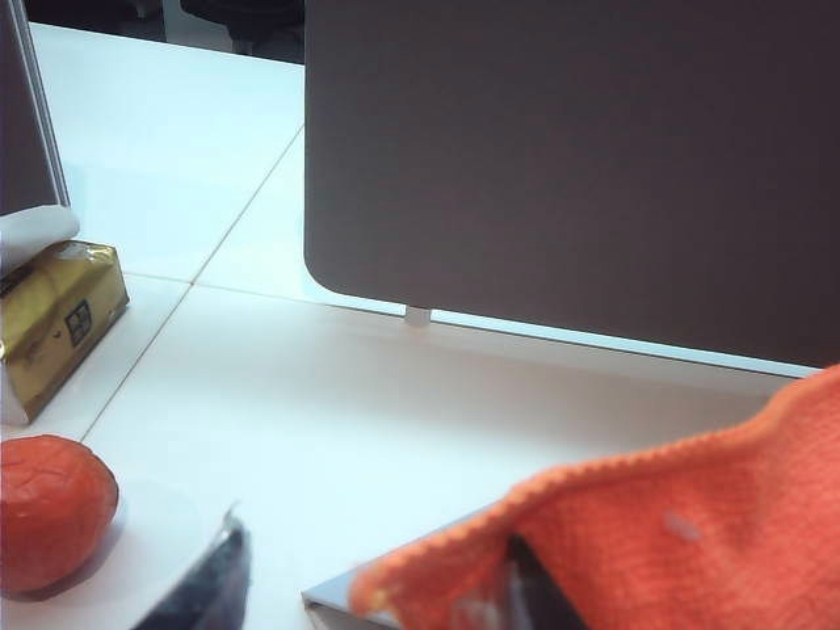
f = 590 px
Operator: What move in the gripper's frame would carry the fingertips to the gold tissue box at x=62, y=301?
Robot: Left by 24.0cm, down by 10.6cm, forward by 28.9cm.
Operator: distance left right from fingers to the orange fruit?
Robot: Left by 16.5cm.
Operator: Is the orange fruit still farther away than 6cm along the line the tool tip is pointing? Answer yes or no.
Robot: Yes.
